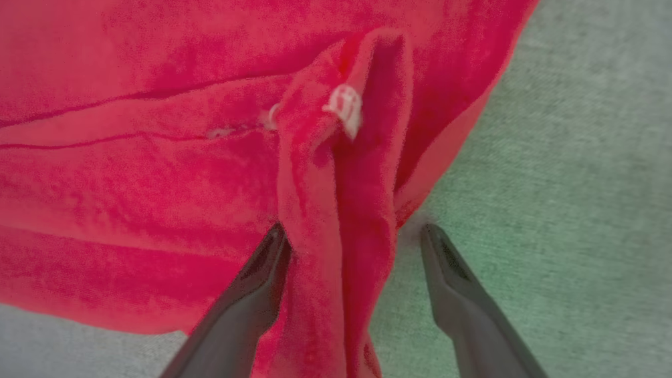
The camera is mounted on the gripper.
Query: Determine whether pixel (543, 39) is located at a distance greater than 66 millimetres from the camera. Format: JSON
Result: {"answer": true}
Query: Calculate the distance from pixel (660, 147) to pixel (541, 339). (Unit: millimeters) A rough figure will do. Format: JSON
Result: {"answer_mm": 69}
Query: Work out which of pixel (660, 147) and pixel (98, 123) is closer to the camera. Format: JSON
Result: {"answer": "pixel (660, 147)"}
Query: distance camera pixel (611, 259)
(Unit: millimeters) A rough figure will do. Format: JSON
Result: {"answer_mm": 94}
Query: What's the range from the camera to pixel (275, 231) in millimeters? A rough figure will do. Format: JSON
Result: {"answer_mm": 100}
